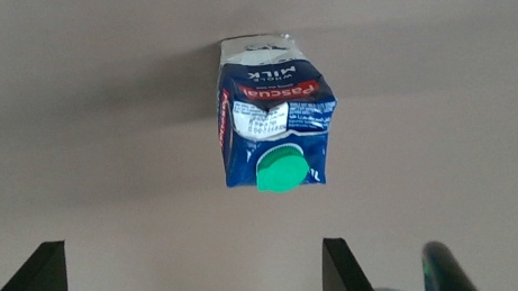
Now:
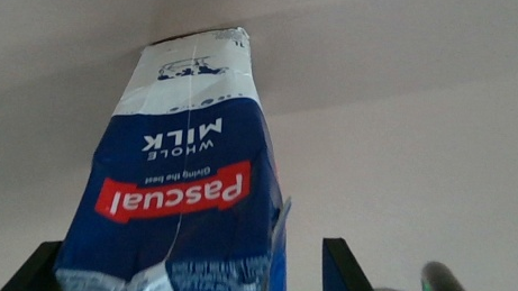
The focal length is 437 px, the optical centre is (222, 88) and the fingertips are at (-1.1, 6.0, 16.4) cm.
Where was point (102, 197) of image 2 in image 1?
[240, 90]
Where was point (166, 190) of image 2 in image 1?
[270, 91]
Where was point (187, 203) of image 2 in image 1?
[283, 95]
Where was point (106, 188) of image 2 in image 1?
[239, 88]
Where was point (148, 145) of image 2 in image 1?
[252, 76]
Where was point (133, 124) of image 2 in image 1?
[240, 68]
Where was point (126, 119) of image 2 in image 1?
[234, 66]
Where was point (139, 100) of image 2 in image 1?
[238, 58]
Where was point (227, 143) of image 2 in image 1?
[300, 74]
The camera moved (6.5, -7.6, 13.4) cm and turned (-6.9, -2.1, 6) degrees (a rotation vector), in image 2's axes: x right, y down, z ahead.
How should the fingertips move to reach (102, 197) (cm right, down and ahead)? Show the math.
Match in image 1: (240, 90)
Lens distortion: small
Without the rotation = (240, 90) rotated by (6.9, 2.1, -6) degrees = (254, 34)
Parallax in y = 34 - 197 = -163 px
Pixels from centre = 34 - 88 = -54 px
Depth = (focal length * move down - pixels from centre * move ahead) / parallax = (437 * (-7.6) - (-54) * 13.4) / (-163) = (-3321.2 - (-723.6)) / (-163) = -2597.6 / (-163) = 15.9 cm
Right of the camera = (x - centre x) * depth / focal length = (102 - 222) * 15.9 / 437 = -4.4 cm
Down from the camera = (y - centre y) * depth / focal length = (197 - 88) * 15.9 / 437 = 4.0 cm
From the fingertips = (right, down, depth) - fingertips = (-4.4, 4.0, 15.9) - (-1.1, 6.0, 16.4) = (-3.3, -2.0, -0.5) cm
Between the fingers? no
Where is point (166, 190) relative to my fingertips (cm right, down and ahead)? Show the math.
Match in image 1: (270, 91)
Lens distortion: small
Without the rotation = (270, 91) rotated by (6.9, 2.1, -6) degrees = (284, 32)
Parallax in y = 32 - 190 = -158 px
Pixels from centre = 32 - 88 = -56 px
Depth = (focal length * move down - pixels from centre * move ahead) / parallax = (437 * (-7.6) - (-56) * 13.4) / (-158) = (-3321.2 - (-750.4)) / (-158) = -2570.8 / (-158) = 16.3 cm
Right of the camera = (x - centre x) * depth / focal length = (166 - 222) * 16.3 / 437 = -2.1 cm
Down from the camera = (y - centre y) * depth / focal length = (190 - 88) * 16.3 / 437 = 3.8 cm
From the fingertips = (right, down, depth) - fingertips = (-2.1, 3.8, 16.3) - (-1.1, 6.0, 16.4) = (-1.0, -2.2, -0.1) cm
Between the fingers? no
